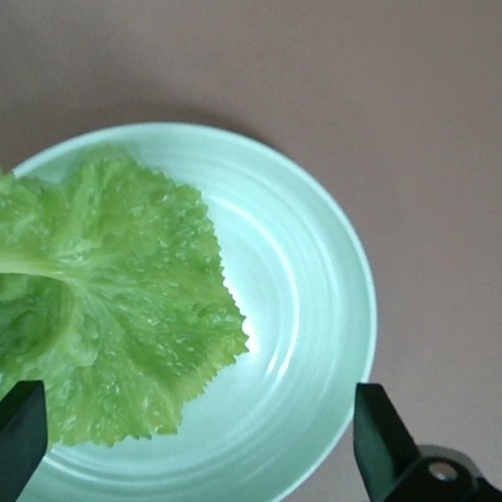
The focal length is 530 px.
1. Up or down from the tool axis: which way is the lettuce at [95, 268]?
up
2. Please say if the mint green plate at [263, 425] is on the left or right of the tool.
right
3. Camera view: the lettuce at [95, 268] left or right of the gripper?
left
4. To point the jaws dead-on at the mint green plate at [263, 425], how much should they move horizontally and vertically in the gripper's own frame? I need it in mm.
25 right, 53 down
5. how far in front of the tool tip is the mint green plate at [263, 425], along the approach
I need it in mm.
96
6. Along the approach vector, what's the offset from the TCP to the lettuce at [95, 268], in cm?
5.3
